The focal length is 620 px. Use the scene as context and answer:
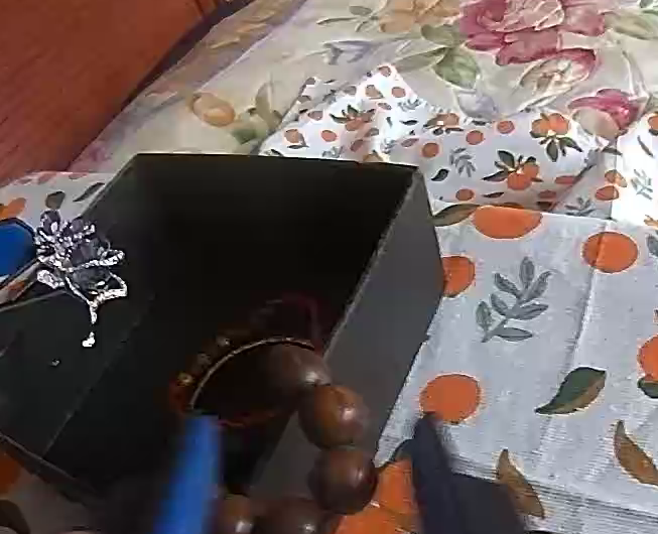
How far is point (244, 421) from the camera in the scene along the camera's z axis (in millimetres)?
191

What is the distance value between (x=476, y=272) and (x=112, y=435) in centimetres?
15.1

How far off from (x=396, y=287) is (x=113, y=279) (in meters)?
0.082

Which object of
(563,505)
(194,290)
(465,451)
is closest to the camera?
(563,505)

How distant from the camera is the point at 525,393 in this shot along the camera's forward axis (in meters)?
0.187

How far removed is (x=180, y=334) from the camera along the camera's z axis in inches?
9.84

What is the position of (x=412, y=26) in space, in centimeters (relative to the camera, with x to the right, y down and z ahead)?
(14.7, -41.8, 101.8)

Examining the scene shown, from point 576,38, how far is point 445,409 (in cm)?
84.9

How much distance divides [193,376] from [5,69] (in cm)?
89.5

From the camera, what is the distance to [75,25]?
3.229ft

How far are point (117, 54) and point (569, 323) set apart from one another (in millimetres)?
1091

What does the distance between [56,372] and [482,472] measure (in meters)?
0.161

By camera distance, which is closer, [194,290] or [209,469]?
[209,469]

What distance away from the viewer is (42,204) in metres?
0.374

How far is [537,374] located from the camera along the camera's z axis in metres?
0.191

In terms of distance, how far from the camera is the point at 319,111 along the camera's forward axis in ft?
2.599

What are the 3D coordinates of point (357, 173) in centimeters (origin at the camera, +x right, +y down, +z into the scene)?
(0.9, -3.0, 20.0)

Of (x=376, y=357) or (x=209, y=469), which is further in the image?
(x=376, y=357)

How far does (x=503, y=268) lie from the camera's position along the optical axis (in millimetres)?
225

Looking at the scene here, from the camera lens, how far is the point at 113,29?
1062 millimetres

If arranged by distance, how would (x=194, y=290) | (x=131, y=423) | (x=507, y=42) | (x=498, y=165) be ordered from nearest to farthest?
(x=131, y=423)
(x=194, y=290)
(x=498, y=165)
(x=507, y=42)

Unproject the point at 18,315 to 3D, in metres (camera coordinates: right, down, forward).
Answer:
(-0.074, 0.011, 0.134)

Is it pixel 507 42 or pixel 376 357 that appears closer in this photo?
pixel 376 357
